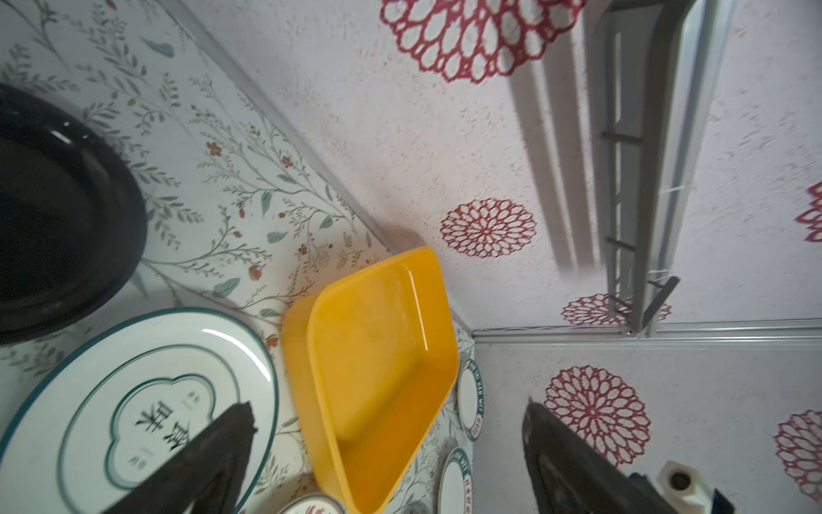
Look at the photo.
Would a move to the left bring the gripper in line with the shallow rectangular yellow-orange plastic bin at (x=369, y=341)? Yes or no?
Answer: yes
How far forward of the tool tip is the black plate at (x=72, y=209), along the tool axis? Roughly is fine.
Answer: about 14 cm
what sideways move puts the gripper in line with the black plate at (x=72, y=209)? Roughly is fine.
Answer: left: 22 cm
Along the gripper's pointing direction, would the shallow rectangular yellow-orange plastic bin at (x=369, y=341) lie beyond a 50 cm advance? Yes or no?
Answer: no
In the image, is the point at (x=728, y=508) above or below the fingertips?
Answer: below
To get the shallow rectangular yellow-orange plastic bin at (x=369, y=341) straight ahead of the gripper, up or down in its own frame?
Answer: down
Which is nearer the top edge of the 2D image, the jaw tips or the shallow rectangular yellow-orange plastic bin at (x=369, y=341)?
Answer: the shallow rectangular yellow-orange plastic bin at (x=369, y=341)
